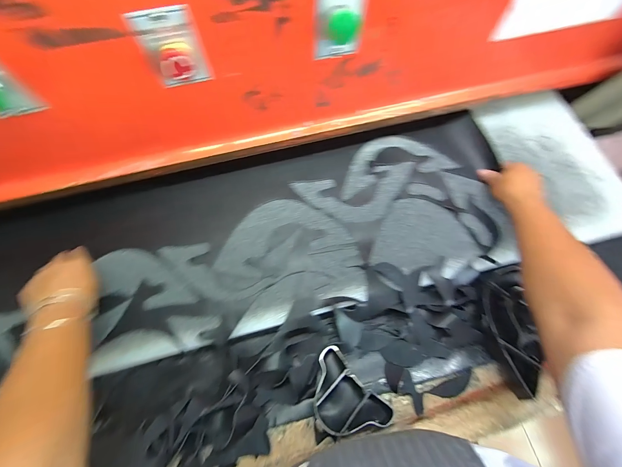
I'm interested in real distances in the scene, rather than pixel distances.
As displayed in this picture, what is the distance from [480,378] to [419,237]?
25.1cm

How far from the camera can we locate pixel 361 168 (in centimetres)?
54.0

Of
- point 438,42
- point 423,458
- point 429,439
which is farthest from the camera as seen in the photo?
point 438,42

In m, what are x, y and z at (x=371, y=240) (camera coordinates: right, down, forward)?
(0.112, 0.013, 0.492)

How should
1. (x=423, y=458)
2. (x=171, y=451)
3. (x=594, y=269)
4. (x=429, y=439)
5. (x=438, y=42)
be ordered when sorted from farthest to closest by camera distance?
(x=438, y=42)
(x=171, y=451)
(x=594, y=269)
(x=429, y=439)
(x=423, y=458)

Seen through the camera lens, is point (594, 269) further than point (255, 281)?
No

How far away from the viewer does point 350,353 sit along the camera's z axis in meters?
0.456

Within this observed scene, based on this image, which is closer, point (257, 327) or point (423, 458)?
point (423, 458)

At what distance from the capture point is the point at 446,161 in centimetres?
55.4

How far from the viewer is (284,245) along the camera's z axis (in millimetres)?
491

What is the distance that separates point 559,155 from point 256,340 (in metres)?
0.723

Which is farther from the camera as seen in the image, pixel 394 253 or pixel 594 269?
pixel 394 253

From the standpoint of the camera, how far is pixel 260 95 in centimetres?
40.8

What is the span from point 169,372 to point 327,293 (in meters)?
0.294

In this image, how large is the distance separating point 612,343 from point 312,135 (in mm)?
486

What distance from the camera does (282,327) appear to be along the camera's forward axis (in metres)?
0.441

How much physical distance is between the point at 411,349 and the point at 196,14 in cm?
56.2

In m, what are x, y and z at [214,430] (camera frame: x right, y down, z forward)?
(-0.142, 0.289, 0.388)

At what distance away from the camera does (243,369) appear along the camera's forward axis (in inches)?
16.71

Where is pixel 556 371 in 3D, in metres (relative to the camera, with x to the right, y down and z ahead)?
(0.283, 0.159, 0.304)

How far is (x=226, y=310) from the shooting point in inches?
17.71

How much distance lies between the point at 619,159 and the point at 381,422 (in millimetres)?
2042

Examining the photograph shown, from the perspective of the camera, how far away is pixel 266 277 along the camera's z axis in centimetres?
47.0
